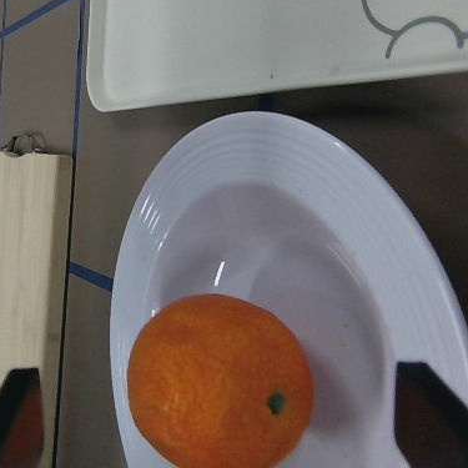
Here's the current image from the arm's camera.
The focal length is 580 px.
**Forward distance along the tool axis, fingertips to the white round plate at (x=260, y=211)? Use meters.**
0.100m

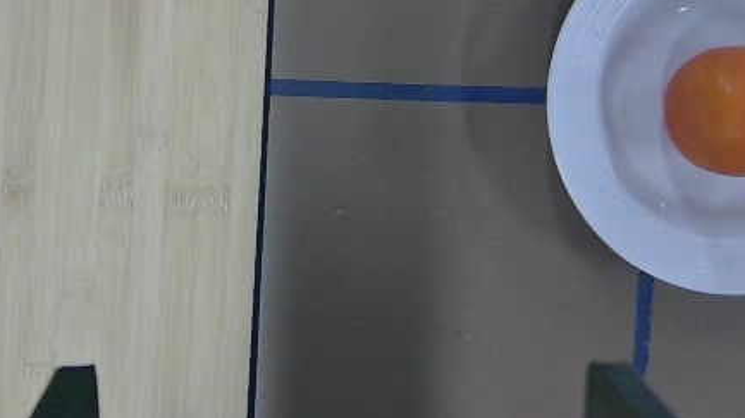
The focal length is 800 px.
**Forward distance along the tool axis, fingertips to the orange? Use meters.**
0.260m

